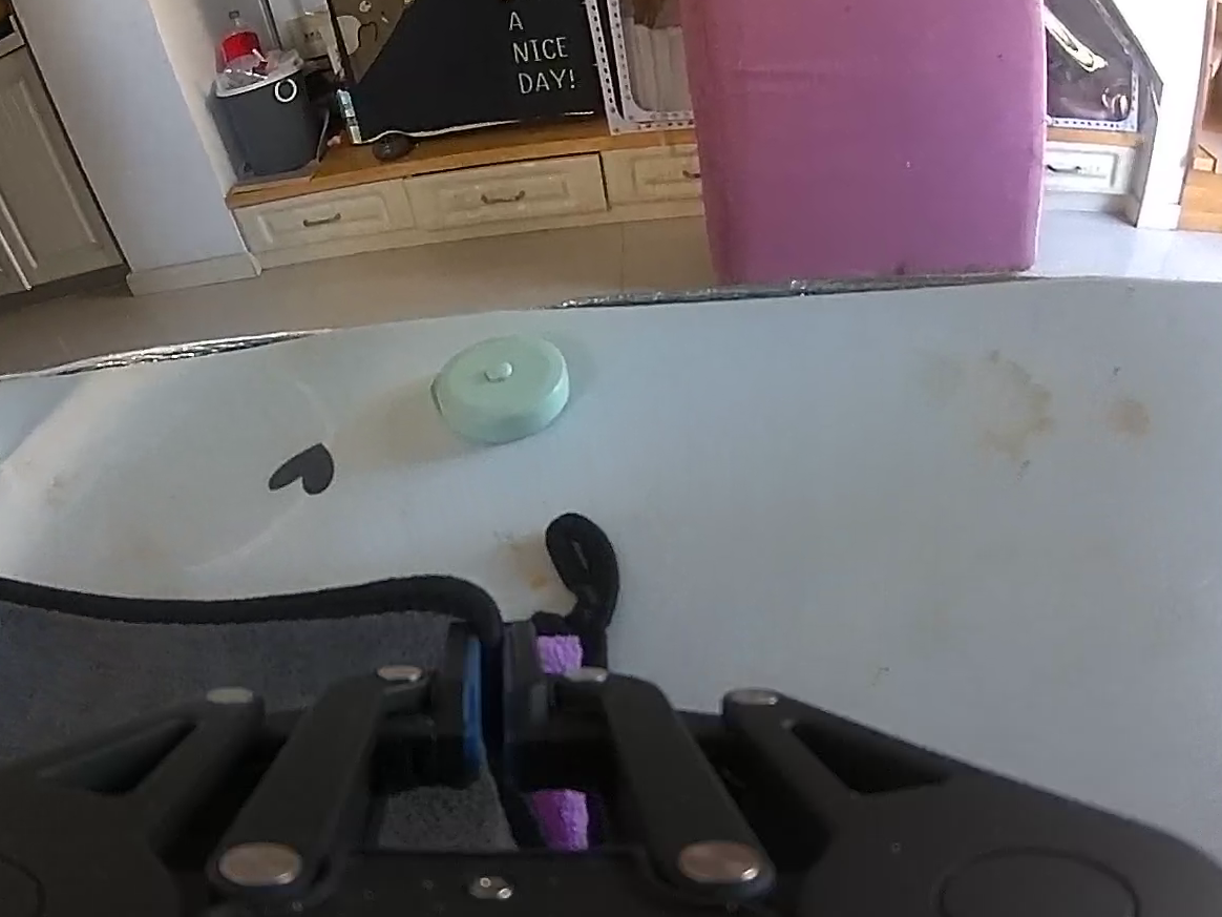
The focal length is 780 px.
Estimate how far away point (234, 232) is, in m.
2.017
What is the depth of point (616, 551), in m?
0.239
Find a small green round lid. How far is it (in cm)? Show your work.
Pixel: (500, 388)
Opposite edges: (439, 411), (566, 368)
Span in pixels = sqrt((566 - 439)^2 + (411 - 368)^2) = 134 px
True span: about 5.0 cm
Distance = focal length * true span / span in pixels = 780 * 5.0 / 134 = 29.1 cm
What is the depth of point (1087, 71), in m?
1.296
